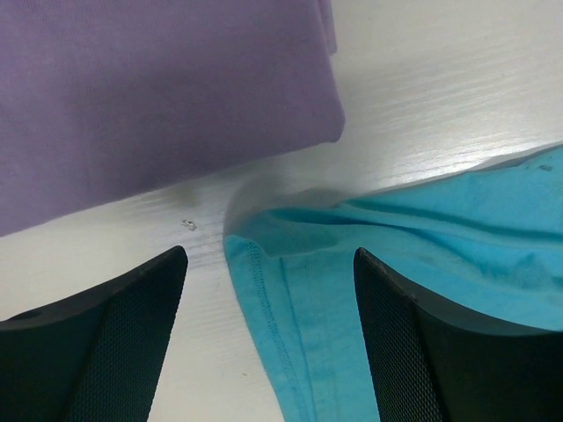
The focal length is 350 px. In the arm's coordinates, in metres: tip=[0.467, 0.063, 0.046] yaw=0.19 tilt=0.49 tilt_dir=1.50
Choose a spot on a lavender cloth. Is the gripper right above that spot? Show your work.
Lavender cloth: pixel (129, 97)
Where the gripper would land: (263, 231)
Gap right in the image ≈ -0.047 m
Gap up in the image ≈ 0.065 m
Image right, in the arm's axes = (cos(yaw), sin(yaw)) = (cos(0.19), sin(0.19)) = (0.982, 0.189)
Image up, in the arm's axes = (-sin(yaw), cos(yaw)) = (-0.189, 0.982)
Move = gap right × image right + gap up × image up = -0.047 × (0.982, 0.189) + 0.065 × (-0.189, 0.982) = (-0.058, 0.055) m
New position = tip + move = (0.467, 0.063) + (-0.058, 0.055) = (0.409, 0.118) m
Distance to move = √((-0.058)² + 0.055²) = 0.080 m
Lined up (within 0.02 m)? 0.080 ≥ 0.02, so no
